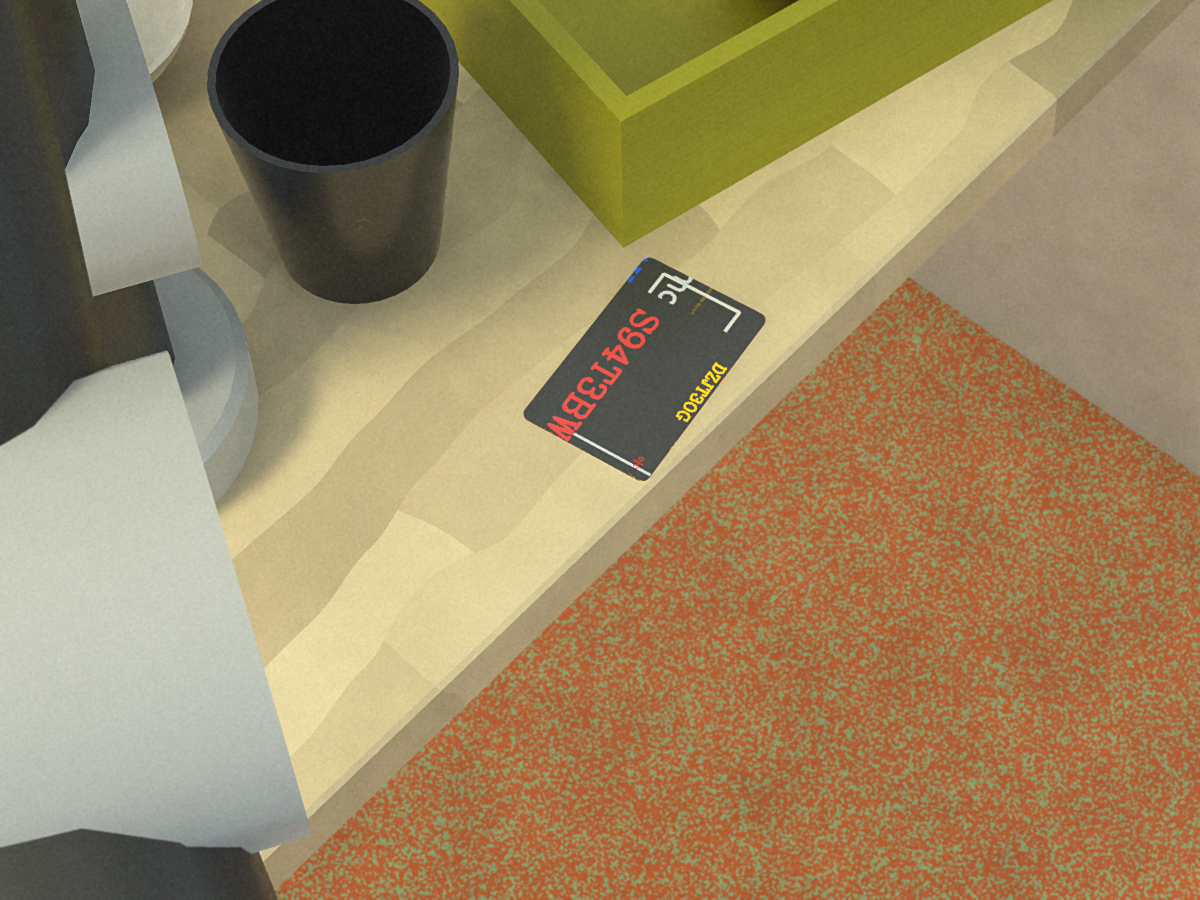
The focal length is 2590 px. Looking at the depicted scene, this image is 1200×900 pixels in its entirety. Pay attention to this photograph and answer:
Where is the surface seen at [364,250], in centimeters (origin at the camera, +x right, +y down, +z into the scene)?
(-8.5, -7.2, 93.8)

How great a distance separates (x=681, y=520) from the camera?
6.074 ft

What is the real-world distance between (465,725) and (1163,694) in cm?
47.7

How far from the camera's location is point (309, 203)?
0.907 m

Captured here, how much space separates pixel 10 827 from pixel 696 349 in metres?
0.547

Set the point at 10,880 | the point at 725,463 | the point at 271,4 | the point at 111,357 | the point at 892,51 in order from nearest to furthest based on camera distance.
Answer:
the point at 10,880 < the point at 111,357 < the point at 271,4 < the point at 892,51 < the point at 725,463

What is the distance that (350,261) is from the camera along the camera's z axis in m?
0.944

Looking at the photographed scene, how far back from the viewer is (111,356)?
86.5 centimetres

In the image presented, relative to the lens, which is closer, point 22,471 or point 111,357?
point 22,471

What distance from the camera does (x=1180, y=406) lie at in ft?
5.977

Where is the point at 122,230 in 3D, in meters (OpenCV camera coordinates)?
(-0.147, -0.067, 0.795)

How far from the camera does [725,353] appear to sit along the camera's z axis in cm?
95.8

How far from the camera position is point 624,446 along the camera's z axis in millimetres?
937

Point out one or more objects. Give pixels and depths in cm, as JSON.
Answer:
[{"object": "cup", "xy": [342, 114], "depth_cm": 97.9}]

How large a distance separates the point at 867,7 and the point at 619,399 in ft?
0.573

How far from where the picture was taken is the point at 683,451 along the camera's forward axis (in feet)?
3.075

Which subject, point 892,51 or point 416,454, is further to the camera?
point 892,51
